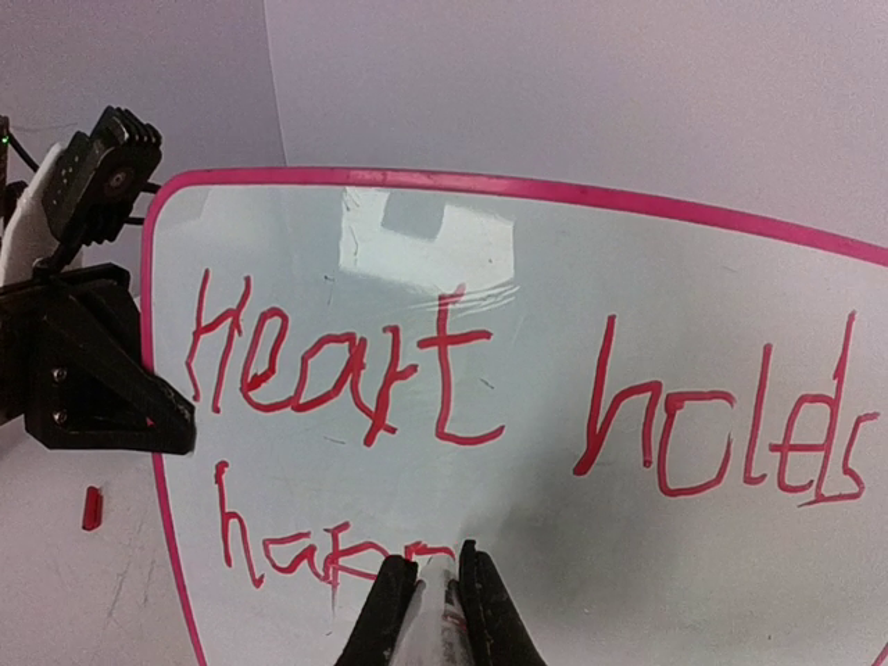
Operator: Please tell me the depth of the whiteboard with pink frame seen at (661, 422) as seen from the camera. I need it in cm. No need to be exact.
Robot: I'd say 13 cm.
